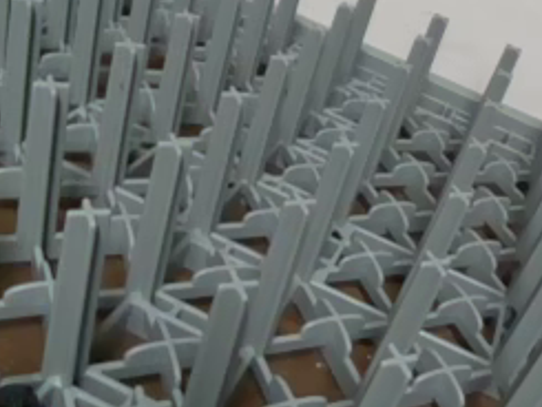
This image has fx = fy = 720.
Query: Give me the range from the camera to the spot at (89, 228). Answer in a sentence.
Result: Its depth is about 22.6cm.
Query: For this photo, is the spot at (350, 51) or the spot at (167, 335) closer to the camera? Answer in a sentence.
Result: The spot at (167, 335) sits closer.
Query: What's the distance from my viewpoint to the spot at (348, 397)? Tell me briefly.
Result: Around 30.6cm.
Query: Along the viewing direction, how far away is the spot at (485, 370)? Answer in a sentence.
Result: The depth is 32.4cm.
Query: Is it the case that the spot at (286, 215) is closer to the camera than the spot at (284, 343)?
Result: yes
